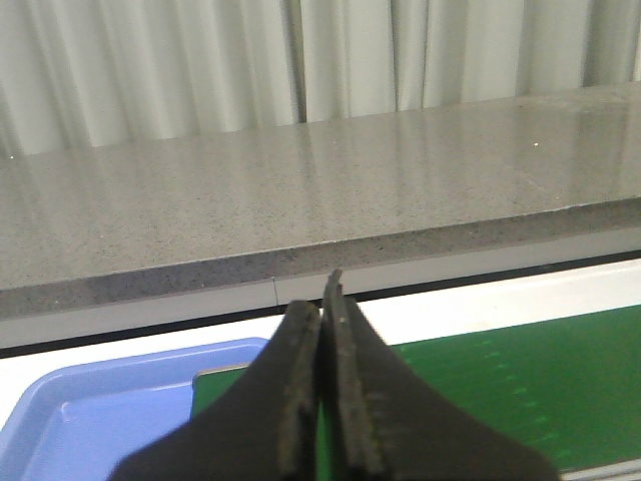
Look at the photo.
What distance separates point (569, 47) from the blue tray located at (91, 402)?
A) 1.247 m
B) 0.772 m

A)

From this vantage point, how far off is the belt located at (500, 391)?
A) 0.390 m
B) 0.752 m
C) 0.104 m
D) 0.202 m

A)

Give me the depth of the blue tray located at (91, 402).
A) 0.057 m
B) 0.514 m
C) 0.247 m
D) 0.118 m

B)

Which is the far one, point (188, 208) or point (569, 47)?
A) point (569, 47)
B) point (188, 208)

A)

